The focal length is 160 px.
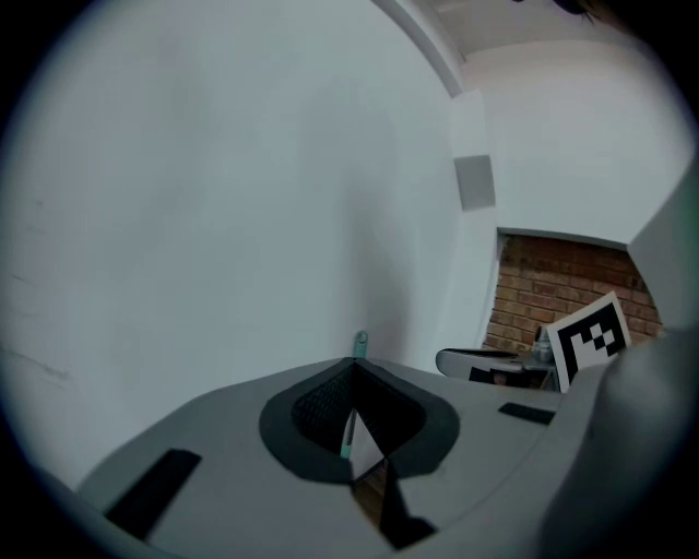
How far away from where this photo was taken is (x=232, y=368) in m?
0.167

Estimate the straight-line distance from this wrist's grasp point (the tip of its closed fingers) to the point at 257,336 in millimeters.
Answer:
148

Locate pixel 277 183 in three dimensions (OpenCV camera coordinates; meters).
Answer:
(-0.086, -0.112, 0.170)

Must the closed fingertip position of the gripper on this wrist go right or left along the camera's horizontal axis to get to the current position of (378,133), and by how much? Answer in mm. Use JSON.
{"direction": "right", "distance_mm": 44}

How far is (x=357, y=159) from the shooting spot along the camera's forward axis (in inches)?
9.19

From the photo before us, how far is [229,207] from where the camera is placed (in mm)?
143

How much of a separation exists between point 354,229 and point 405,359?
1.380 ft

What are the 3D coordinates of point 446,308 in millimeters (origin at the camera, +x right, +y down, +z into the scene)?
(379, 119, 596)

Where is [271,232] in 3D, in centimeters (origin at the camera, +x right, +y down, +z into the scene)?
(-9.3, -5.5, 17.8)

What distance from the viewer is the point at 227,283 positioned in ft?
0.511

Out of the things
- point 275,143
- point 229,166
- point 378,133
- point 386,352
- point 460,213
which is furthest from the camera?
point 460,213

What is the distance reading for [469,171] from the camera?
18.82 inches

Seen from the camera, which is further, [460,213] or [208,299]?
[460,213]

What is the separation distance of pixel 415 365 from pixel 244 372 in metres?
0.540

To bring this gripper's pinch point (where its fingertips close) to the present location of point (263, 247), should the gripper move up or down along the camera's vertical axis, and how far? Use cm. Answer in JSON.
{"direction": "up", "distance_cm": 9.0}

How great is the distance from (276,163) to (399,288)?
1.074 feet

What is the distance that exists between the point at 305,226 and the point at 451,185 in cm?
58.4

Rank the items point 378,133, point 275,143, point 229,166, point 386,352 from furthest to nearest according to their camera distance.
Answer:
point 386,352
point 378,133
point 275,143
point 229,166

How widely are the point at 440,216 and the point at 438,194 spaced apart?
6.8 centimetres

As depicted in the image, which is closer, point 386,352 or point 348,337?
point 348,337

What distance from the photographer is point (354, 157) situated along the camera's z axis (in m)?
0.229

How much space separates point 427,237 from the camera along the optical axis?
42.0 cm

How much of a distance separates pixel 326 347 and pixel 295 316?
0.085 m

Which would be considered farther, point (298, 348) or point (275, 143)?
point (298, 348)

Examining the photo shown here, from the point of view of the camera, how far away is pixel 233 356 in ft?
0.549

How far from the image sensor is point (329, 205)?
220mm

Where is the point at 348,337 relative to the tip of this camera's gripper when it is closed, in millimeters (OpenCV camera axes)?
(-11, 55, 181)
